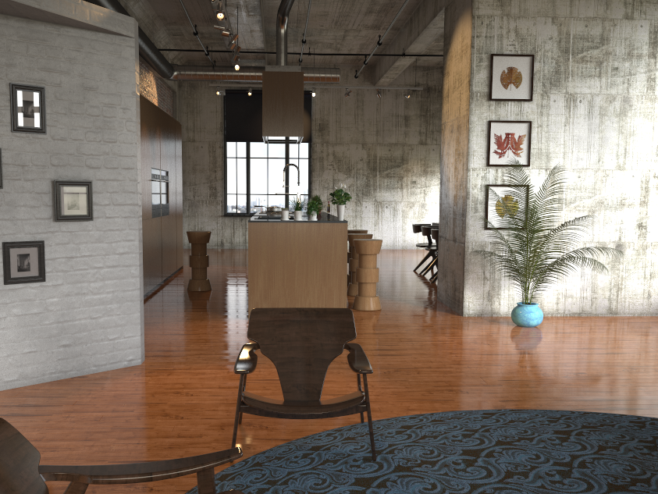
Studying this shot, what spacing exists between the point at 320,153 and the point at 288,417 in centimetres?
1627

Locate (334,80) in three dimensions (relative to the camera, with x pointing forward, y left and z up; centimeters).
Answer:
(1629, -12, 388)

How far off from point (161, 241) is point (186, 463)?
9493 mm

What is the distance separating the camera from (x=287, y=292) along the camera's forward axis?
871 cm

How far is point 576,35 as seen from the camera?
895cm

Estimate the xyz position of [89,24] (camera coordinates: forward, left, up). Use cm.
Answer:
(569, 196, 182)

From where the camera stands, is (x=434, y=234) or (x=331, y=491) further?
(x=434, y=234)

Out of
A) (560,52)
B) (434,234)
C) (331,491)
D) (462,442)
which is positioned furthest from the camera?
(434,234)

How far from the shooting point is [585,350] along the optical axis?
7.21 meters

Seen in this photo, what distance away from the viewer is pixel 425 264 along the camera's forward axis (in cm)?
1586

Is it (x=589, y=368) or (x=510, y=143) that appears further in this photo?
(x=510, y=143)

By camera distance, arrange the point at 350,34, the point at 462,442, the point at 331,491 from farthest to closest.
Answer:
the point at 350,34, the point at 462,442, the point at 331,491

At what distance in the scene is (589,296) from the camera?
9232mm

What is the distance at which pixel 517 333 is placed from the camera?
316 inches

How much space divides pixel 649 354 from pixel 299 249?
13.5ft

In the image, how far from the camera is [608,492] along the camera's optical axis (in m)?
3.71

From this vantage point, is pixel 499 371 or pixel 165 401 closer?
pixel 165 401

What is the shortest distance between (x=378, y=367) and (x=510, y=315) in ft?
11.1

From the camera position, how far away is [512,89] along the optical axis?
8.93 metres

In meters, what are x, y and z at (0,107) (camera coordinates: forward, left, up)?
(5.37, 2.55, 1.08)

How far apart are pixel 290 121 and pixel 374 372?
599 centimetres

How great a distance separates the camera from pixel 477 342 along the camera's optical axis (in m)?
7.49

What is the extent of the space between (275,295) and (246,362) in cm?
440
